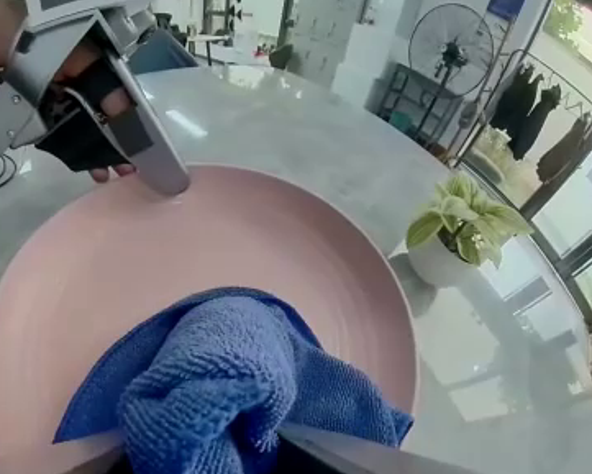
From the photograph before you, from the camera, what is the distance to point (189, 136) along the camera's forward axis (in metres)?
0.29

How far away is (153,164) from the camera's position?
15.5 cm

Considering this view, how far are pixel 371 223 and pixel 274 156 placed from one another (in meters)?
0.14

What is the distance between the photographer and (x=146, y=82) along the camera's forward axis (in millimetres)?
427

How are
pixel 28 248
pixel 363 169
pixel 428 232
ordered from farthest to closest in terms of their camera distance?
pixel 363 169 > pixel 428 232 > pixel 28 248

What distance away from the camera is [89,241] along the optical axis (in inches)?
5.03

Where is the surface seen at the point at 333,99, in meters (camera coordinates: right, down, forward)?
(0.092, -0.303, 0.554)

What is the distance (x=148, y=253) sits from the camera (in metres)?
0.14

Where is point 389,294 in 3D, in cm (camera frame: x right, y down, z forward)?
(6.2, 3.5, 16.1)

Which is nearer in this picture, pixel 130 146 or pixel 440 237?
pixel 130 146

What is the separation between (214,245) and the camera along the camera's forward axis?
0.17 m

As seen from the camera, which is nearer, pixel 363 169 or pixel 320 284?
pixel 320 284

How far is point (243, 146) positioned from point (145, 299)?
23.2 cm

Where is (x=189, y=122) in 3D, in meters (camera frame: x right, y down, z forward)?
(-0.138, -0.167, 0.323)

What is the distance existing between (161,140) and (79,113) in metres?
0.06

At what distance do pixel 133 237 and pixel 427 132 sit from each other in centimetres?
326.4

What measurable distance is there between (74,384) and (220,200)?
157 millimetres

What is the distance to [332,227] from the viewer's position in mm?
177

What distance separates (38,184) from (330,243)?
0.30 m

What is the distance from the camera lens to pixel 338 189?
29.4cm

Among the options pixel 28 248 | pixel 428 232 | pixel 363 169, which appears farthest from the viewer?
pixel 363 169

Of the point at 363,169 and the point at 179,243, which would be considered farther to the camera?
the point at 363,169

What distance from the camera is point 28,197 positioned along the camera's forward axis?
0.16 meters
